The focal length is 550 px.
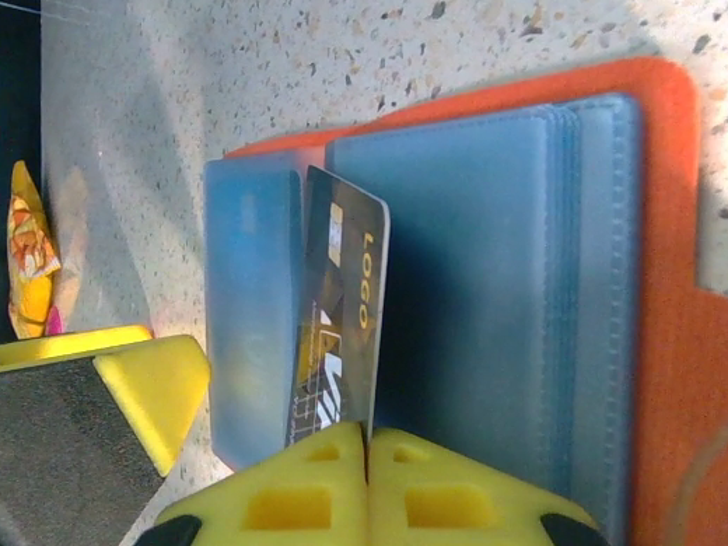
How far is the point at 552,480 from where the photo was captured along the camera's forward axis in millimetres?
79

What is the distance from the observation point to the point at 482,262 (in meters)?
0.085

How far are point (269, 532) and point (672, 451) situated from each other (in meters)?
0.051

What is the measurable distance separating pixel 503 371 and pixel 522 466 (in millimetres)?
14

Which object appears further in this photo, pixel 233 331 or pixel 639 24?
pixel 233 331

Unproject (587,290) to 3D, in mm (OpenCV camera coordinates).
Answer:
(30, 2, 73)

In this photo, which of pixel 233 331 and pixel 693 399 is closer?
pixel 693 399

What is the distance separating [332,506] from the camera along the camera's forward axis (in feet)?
0.227

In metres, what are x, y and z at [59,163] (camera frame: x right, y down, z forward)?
(-0.265, -0.096, 0.469)

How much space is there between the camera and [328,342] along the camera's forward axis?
10.5 centimetres

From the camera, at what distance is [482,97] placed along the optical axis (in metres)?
0.097

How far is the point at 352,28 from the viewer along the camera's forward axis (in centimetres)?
12.9

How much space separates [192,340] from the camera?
0.162 m

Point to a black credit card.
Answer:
(343,319)

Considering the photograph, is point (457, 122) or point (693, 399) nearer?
point (693, 399)

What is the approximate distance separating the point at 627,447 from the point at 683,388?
11mm

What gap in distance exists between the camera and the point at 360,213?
3.48 inches
